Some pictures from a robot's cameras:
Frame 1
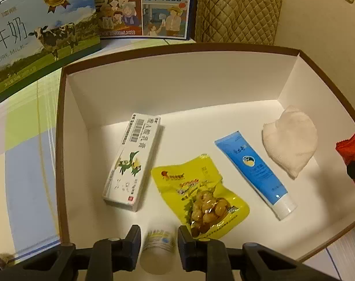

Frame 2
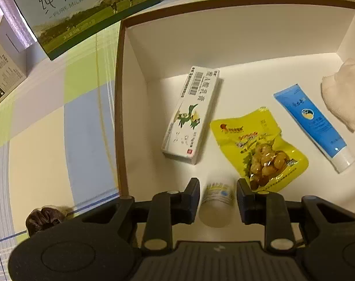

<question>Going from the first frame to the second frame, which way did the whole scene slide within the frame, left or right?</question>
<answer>right</answer>
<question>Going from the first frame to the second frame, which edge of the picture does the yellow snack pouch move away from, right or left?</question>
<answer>left</answer>
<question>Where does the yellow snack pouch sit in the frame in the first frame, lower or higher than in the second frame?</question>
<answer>lower</answer>
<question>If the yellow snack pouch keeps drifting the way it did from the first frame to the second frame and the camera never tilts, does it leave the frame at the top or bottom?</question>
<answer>top</answer>
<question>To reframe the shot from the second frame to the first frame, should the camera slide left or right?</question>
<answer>right</answer>
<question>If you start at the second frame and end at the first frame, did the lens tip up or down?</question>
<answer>up</answer>
